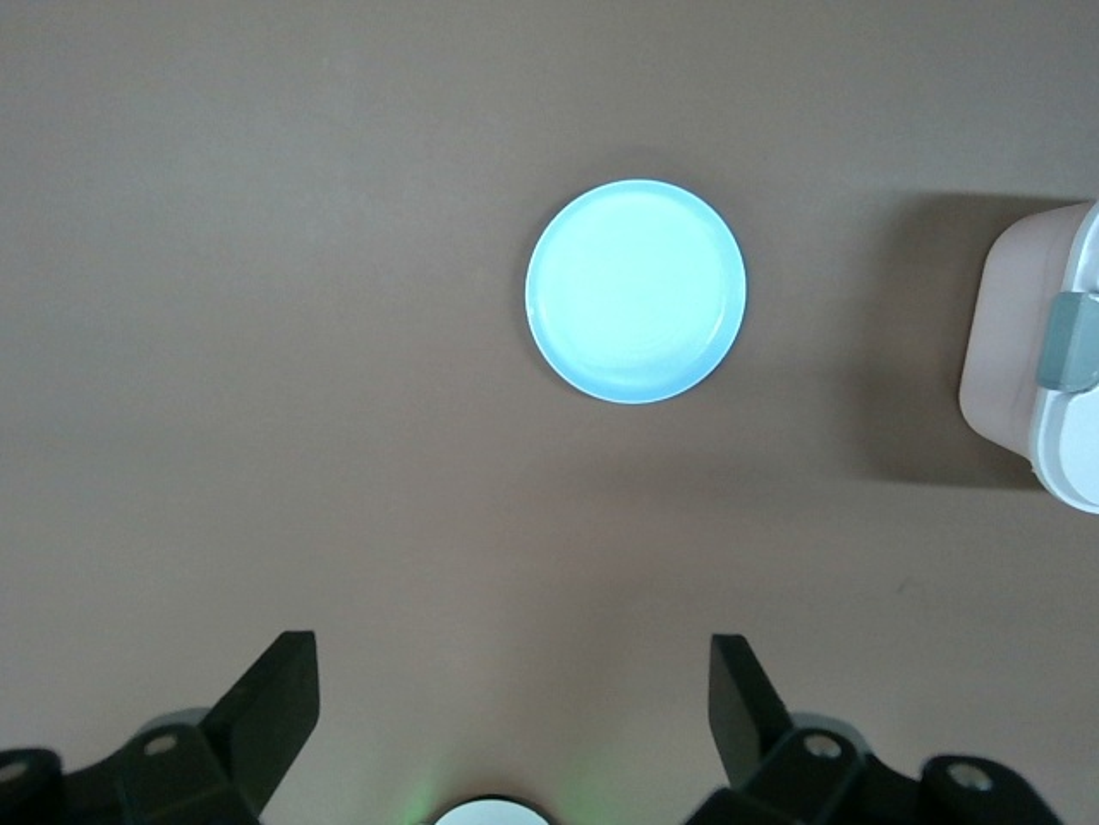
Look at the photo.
1. Any idea how wide the blue plate located at (x=636, y=275) is? Report lengths in mm.
184 millimetres
2. So how far away from us is the blue plate located at (x=636, y=275) in this picture? Report lengths in mm.
568 millimetres
